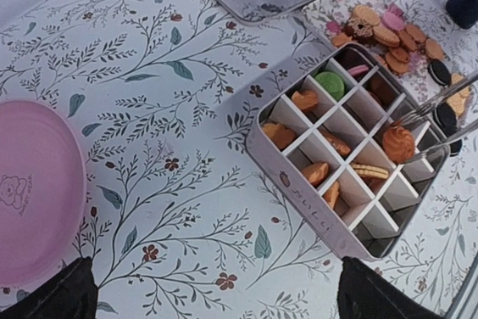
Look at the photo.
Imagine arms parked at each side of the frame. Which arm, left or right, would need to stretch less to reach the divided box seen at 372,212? right
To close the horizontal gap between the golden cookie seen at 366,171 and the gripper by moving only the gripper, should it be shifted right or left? right
